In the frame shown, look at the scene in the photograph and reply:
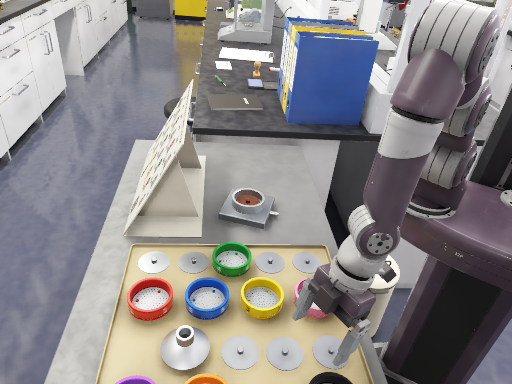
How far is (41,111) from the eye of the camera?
3099mm

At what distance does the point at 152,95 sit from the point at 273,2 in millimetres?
1911

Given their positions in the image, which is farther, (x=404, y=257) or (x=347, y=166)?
(x=347, y=166)

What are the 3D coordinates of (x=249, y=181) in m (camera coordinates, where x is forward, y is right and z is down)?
(1.236, -0.020, -0.033)

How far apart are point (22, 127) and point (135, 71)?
187.0 cm

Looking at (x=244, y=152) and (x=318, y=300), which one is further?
(x=244, y=152)

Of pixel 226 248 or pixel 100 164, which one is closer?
pixel 226 248

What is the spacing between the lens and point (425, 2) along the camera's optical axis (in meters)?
1.244

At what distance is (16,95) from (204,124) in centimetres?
197.1

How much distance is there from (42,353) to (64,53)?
3392mm

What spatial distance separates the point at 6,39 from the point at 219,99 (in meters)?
1.842

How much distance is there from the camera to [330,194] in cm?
267.4

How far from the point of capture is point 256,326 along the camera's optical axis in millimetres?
787

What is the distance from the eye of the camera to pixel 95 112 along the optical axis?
3.434 meters

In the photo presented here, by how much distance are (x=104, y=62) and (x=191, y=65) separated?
999 millimetres

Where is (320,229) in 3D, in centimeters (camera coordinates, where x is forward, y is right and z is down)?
(106.7, 17.5, 10.2)

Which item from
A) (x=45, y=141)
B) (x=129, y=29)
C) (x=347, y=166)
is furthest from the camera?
(x=129, y=29)

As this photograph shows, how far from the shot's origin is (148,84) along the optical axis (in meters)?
4.108

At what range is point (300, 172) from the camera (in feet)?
4.292

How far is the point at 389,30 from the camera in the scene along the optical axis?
7258 millimetres

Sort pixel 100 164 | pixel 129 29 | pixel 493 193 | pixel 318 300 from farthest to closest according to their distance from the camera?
pixel 129 29, pixel 100 164, pixel 493 193, pixel 318 300

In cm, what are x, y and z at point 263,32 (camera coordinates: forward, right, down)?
(242.0, 4.6, -98.0)

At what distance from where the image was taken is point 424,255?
1885 millimetres
